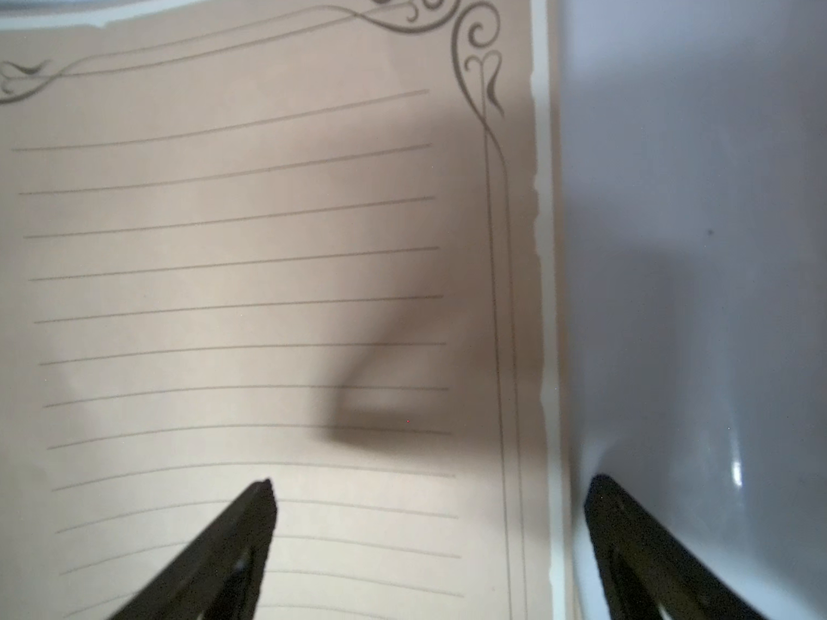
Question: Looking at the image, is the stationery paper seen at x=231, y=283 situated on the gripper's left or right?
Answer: left

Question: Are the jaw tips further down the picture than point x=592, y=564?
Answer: no

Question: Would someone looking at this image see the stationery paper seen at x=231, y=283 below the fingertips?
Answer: no

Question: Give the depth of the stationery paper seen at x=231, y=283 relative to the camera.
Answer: approx. 0.110 meters

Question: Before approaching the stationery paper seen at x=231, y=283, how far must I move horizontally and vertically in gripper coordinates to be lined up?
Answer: 0.058 meters to the left, 0.041 meters up

